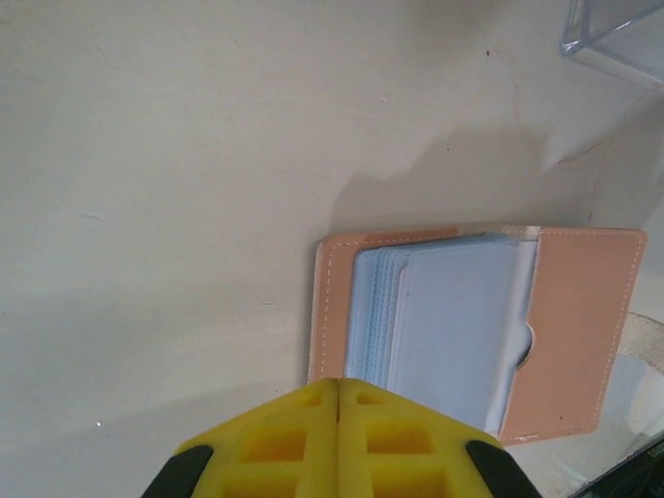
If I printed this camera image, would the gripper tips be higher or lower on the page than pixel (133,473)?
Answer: higher
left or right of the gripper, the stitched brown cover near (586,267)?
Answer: right
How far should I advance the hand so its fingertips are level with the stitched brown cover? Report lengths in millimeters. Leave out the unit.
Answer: 86
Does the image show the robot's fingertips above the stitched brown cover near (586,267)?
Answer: no
